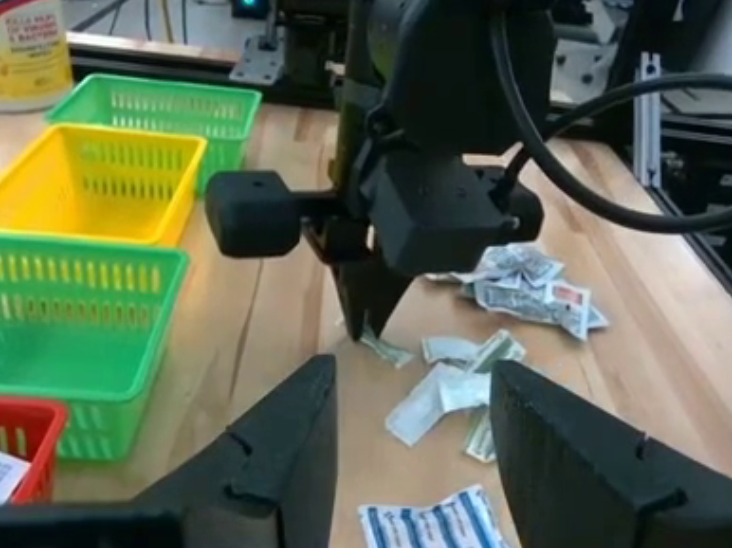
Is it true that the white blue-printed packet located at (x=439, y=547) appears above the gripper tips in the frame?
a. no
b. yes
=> a
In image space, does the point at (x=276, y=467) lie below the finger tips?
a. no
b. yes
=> b
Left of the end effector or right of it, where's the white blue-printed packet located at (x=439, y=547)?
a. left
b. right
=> b
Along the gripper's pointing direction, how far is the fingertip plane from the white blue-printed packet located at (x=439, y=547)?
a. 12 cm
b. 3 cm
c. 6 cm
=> a
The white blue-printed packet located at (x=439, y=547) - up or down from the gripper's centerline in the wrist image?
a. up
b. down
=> b
